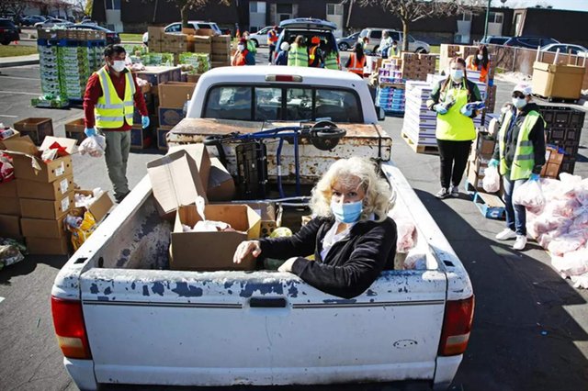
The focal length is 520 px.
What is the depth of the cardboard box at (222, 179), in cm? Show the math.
Endpoints: (216, 157), (213, 201)
Physical size ≈ 34.5 cm
Apparent size = √((216 - 213)² + (201 - 157)²) = 44 px
Depth = focal length · physical size / apparent size = 520 · 34.5 / 44 = 407.7 cm
